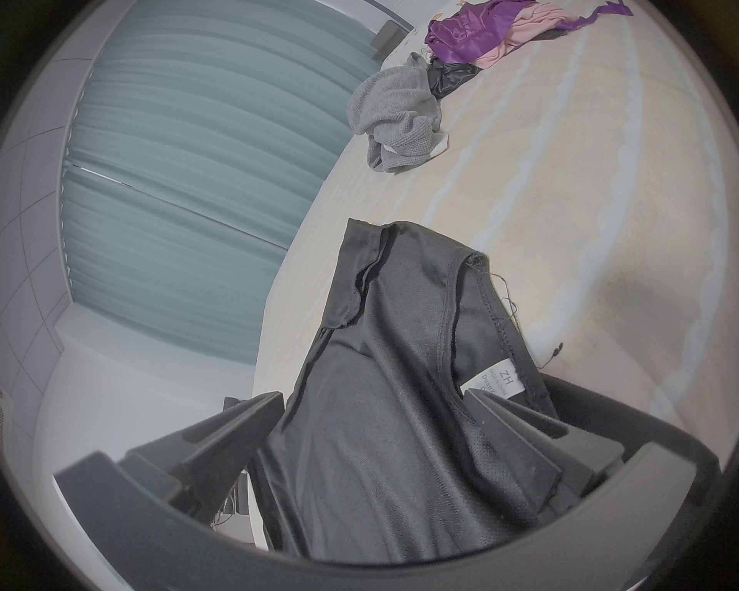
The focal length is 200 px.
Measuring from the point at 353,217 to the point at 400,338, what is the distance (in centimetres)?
28.7

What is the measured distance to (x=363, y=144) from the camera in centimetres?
54.9

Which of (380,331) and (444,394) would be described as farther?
(380,331)

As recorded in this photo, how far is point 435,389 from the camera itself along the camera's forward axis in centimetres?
12.6

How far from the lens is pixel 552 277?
8.8 centimetres

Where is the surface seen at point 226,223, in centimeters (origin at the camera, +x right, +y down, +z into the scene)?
(-102.9, -52.4, 120.3)

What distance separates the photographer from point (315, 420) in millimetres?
240

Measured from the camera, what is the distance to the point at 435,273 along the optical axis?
6.31 inches

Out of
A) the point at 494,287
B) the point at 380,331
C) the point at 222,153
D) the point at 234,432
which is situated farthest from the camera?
the point at 222,153

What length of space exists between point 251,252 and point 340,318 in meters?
1.486

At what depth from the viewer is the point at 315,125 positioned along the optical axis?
3.298 feet

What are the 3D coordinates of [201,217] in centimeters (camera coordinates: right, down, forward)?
(-120.5, -56.7, 111.3)

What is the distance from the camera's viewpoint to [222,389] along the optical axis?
5.791 feet

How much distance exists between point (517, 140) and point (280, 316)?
74.9cm

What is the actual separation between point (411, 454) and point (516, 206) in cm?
19.6

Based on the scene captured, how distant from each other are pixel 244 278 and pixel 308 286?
137.6 cm

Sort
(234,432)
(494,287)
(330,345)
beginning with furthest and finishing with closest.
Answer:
(330,345) → (494,287) → (234,432)

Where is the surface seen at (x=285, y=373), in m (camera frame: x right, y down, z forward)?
(-0.195, 0.179, 0.426)

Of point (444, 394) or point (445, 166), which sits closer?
point (444, 394)

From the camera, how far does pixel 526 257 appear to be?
10.5 centimetres

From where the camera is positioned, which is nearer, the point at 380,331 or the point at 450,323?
the point at 450,323

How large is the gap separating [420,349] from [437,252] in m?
0.081

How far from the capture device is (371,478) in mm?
137
